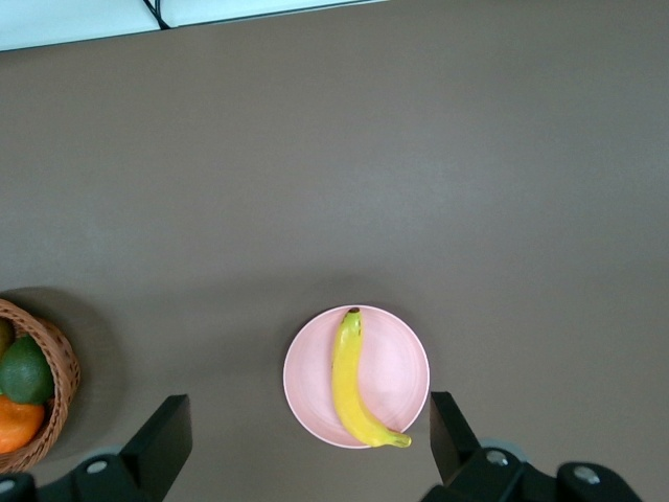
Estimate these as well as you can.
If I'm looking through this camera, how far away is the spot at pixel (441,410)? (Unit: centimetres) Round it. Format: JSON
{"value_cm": 13}

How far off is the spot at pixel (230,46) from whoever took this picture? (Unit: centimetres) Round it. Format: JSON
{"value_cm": 55}

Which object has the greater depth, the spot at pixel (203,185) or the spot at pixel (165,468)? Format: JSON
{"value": "spot at pixel (203,185)"}

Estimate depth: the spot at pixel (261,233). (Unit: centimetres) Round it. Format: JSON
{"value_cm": 56}

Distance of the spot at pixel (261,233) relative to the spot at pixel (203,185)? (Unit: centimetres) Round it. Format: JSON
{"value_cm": 10}

